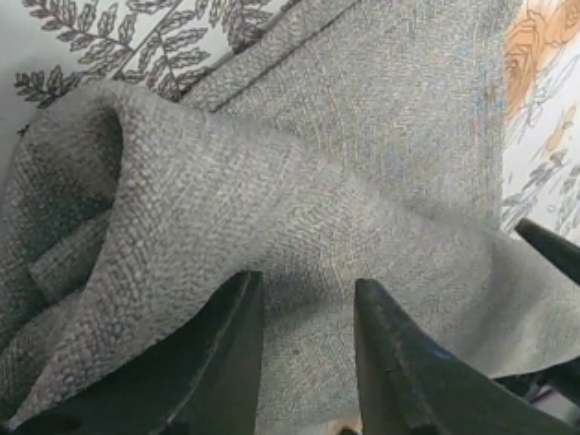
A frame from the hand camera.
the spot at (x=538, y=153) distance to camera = 28.6cm
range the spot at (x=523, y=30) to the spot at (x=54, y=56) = 15.8cm
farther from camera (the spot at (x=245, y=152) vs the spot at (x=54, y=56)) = the spot at (x=245, y=152)
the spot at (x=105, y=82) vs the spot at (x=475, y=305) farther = the spot at (x=475, y=305)
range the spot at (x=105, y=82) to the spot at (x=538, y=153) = 21.6cm
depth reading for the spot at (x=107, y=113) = 11.1cm
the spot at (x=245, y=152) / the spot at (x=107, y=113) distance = 2.7cm
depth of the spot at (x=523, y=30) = 21.8cm
